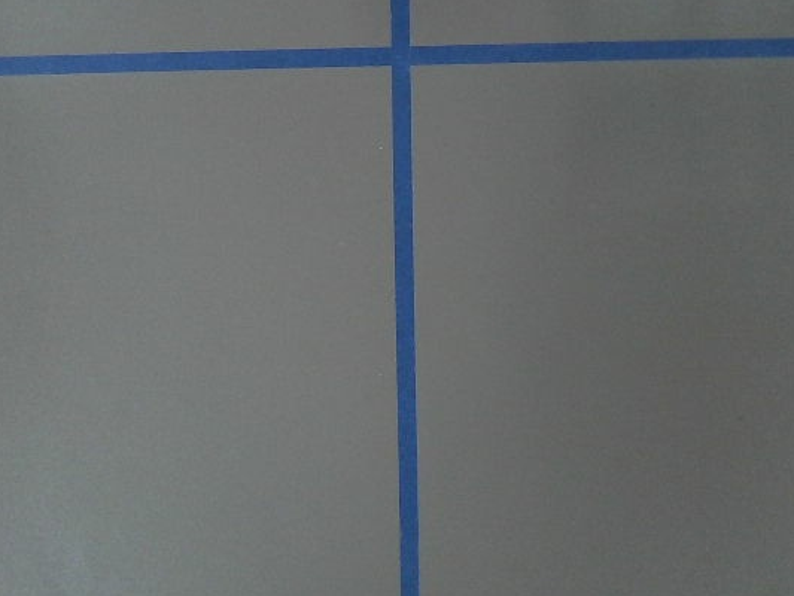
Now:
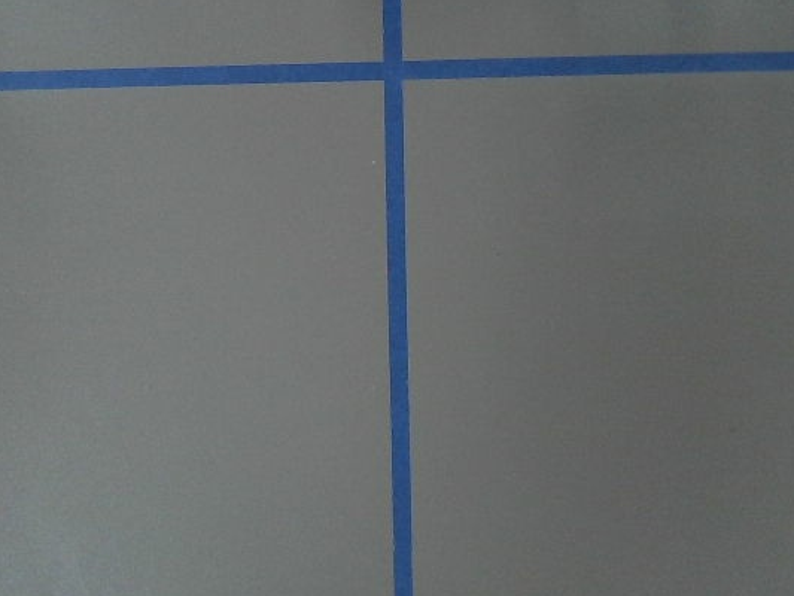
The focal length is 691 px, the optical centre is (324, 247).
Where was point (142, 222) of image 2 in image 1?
[147, 208]
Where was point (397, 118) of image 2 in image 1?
[404, 104]
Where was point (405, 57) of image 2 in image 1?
[414, 42]
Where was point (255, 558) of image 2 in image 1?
[260, 546]
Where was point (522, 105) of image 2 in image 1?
[530, 91]
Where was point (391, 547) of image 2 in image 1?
[396, 536]
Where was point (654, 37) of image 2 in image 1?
[664, 24]
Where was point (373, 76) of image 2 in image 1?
[380, 62]
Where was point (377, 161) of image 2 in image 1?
[384, 147]
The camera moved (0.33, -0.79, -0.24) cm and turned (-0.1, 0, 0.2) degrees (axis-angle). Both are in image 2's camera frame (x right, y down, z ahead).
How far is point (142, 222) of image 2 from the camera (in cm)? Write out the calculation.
In image 1: (147, 208)
Lens distortion: small
Without the rotation = (147, 208) rotated by (0.1, 0, -0.2) degrees = (147, 207)
Shift in y = 207 - 222 = -15 px
Pixels from centre = 207 - 247 = -40 px
Depth = (focal length × move down - pixels from centre × move ahead) / shift = (691 × (-0.79) - (-40) × (-0.24)) / (-15) = (-545.89 - 9.6) / (-15) = -555.49 / (-15) = 37.0 cm
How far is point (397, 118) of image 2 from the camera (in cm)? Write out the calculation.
In image 1: (404, 104)
Lens distortion: small
Without the rotation = (404, 104) rotated by (0.1, 0, -0.2) degrees = (404, 102)
Shift in y = 102 - 118 = -16 px
Pixels from centre = 102 - 247 = -145 px
Depth = (focal length × move down - pixels from centre × move ahead) / shift = (691 × (-0.79) - (-145) × (-0.24)) / (-16) = (-545.89 - 34.8) / (-16) = -580.69 / (-16) = 36.3 cm
